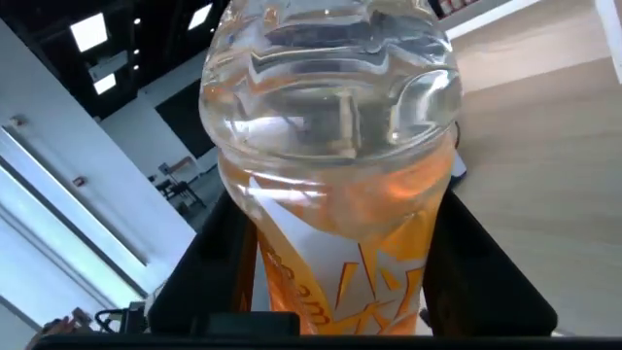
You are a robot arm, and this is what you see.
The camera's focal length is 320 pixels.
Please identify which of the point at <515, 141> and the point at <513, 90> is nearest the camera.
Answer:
The point at <515, 141>
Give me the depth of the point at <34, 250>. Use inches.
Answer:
114.1 in
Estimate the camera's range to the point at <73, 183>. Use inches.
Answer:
119.8 in
